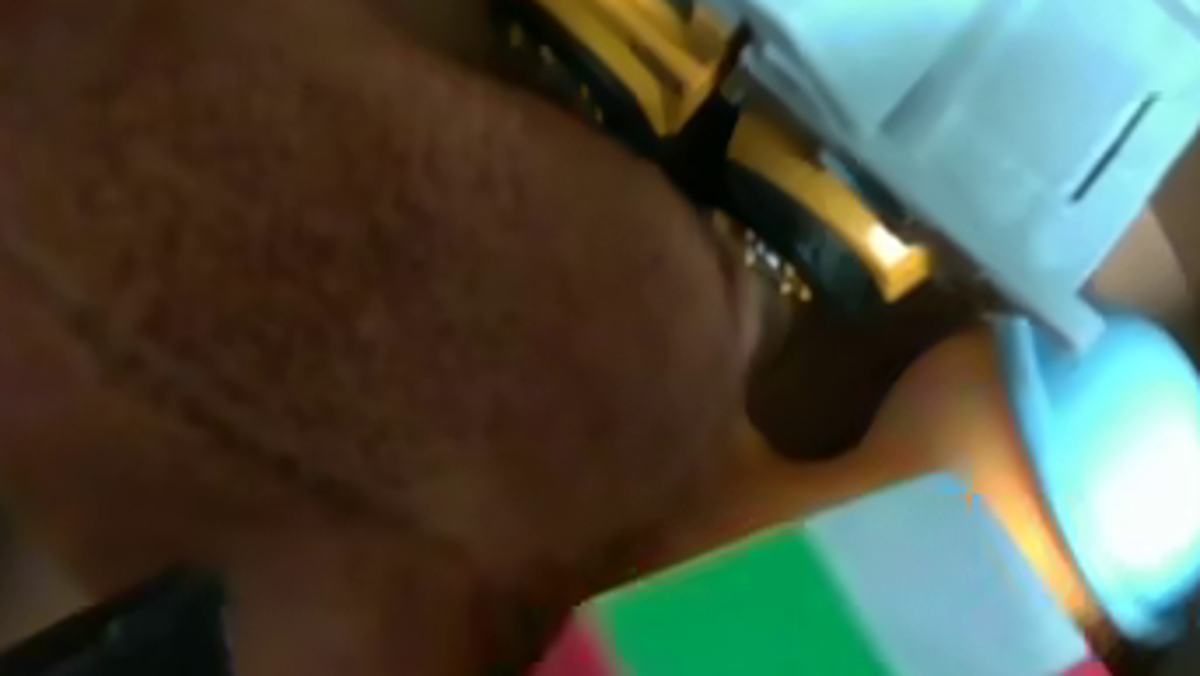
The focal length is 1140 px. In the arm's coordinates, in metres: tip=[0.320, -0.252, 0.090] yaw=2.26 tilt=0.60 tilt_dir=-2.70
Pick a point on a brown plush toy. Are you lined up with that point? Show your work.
Brown plush toy: at (299, 302)
Going straight down, the gripper lands at: (749, 633)
Offset right in the image ≈ -0.041 m
Offset up in the image ≈ 0.029 m
Image right, in the arm's axes = (cos(yaw), sin(yaw)) = (cos(2.26), sin(2.26)) = (-0.636, 0.772)
Image up, in the arm's axes = (-sin(yaw), cos(yaw)) = (-0.772, -0.636)
Move = offset right × image right + offset up × image up = -0.041 × (-0.636, 0.772) + 0.029 × (-0.772, -0.636) = (0.004, -0.050) m
New position = tip + move = (0.320, -0.252) + (0.004, -0.050) = (0.324, -0.302) m
Length of the move = √(0.004² + (-0.050)²) = 0.050 m
Lined up (within 0.02 m)? 0.050 ≥ 0.02, so no
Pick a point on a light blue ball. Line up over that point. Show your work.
Light blue ball: at (1135, 457)
Going straight down, the gripper lands at: (749, 633)
Offset right in the image ≈ 0.059 m
Offset up in the image ≈ 0.012 m
Image right, in the arm's axes = (cos(yaw), sin(yaw)) = (cos(2.26), sin(2.26)) = (-0.636, 0.772)
Image up, in the arm's axes = (-sin(yaw), cos(yaw)) = (-0.772, -0.636)
Move = offset right × image right + offset up × image up = 0.059 × (-0.636, 0.772) + 0.012 × (-0.772, -0.636) = (-0.047, 0.038) m
New position = tip + move = (0.320, -0.252) + (-0.047, 0.038) = (0.273, -0.214) m
Length of the move = √((-0.047)² + 0.038²) = 0.060 m
Already lined up (within 0.02 m)? 0.060 ≥ 0.02, so no
